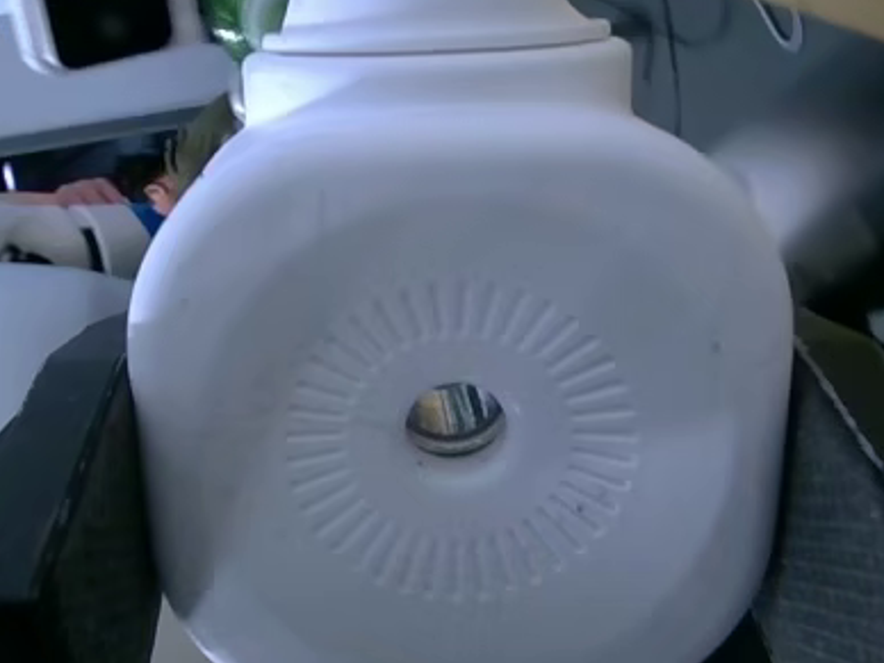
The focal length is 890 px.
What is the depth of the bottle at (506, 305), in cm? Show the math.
True size ~ 5.4 cm
Edge pixels: (133, 305), (789, 305)
Apparent size = 789 - 133 = 656 px
Distance = focal length * true size / apparent size = 890 * 5.4 / 656 = 7.3 cm
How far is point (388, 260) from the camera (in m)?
0.072
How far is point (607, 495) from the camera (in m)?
0.077
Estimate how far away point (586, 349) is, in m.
0.074
